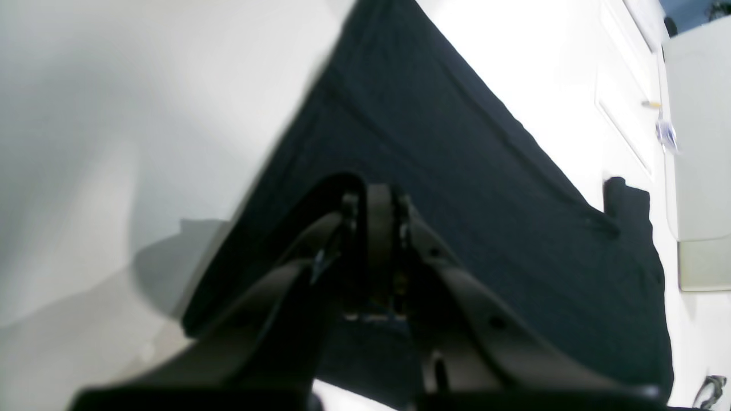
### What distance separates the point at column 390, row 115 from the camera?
It's about 23.5 cm away.

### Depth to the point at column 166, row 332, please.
I'd estimate 14.5 cm.

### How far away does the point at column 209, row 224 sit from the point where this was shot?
The camera is 16.3 cm from the point at column 209, row 224.

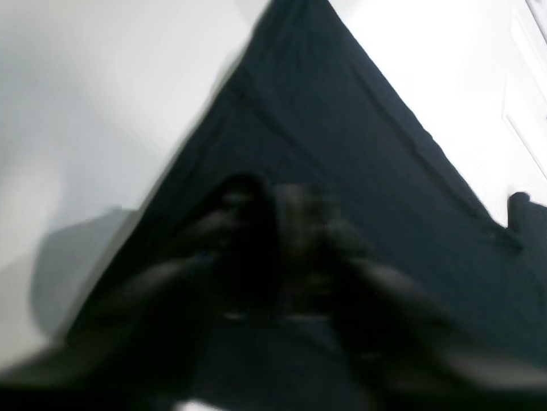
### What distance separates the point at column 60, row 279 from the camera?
It's about 13.8 cm away.

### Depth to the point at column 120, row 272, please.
I'd estimate 15.0 cm.

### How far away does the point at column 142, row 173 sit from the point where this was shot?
The camera is 16.4 cm from the point at column 142, row 173.

